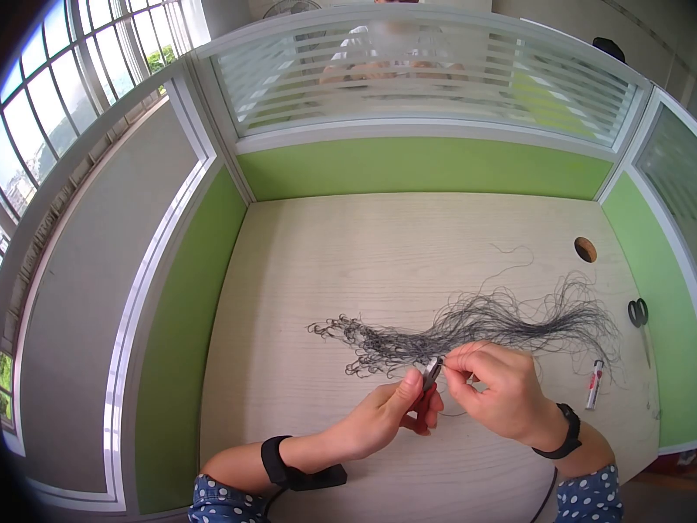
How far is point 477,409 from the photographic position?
0.18m

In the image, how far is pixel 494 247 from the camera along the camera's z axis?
1.288 ft

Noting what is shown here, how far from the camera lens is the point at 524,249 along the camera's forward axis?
0.38 meters

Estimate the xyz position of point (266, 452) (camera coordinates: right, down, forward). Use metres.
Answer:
(-0.088, 0.189, 0.209)

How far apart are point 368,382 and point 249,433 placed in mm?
186

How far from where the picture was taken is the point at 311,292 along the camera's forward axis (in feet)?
1.31

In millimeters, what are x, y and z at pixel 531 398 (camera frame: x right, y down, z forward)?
(139, 108, 152)

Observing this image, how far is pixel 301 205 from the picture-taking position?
49.7cm

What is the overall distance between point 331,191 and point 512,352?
0.41 meters

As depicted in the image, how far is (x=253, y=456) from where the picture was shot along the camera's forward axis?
0.21 metres

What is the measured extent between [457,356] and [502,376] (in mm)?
47

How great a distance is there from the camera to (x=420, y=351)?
32.6 cm

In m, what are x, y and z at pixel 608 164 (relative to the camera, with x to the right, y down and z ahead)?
(0.538, -0.210, 0.331)

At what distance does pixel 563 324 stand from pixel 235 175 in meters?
0.61

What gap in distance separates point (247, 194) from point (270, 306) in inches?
9.62

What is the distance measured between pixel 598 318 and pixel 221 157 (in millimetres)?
699

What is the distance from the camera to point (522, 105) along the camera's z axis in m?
0.65

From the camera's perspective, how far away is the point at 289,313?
0.39 metres
